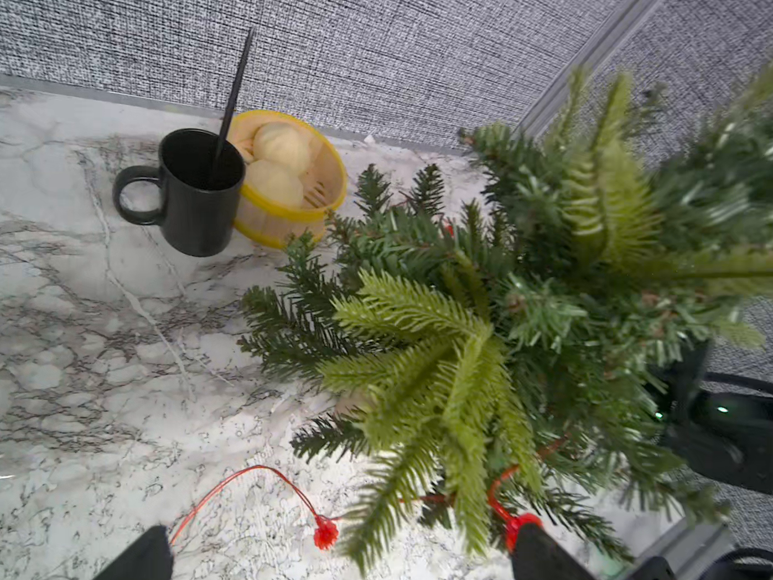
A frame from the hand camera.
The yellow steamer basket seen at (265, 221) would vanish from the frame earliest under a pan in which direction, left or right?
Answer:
Right
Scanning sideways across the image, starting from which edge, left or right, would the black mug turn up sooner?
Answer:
Left
